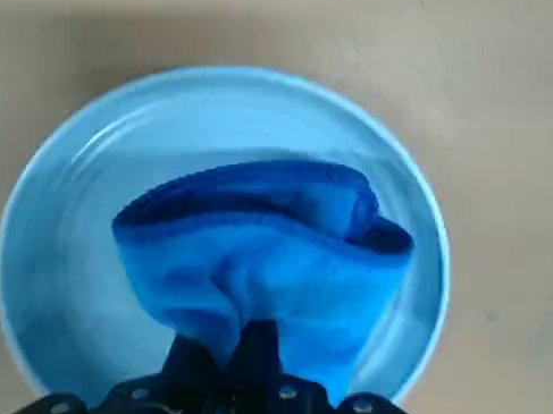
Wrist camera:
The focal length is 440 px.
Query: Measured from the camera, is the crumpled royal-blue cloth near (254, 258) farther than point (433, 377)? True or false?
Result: False
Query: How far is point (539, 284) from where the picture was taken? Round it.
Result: 23 centimetres
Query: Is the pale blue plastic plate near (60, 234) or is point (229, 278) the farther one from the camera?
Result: The pale blue plastic plate near (60, 234)
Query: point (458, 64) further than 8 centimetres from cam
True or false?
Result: True
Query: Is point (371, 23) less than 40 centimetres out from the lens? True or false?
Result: True
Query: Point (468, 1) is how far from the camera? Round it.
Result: 19 centimetres
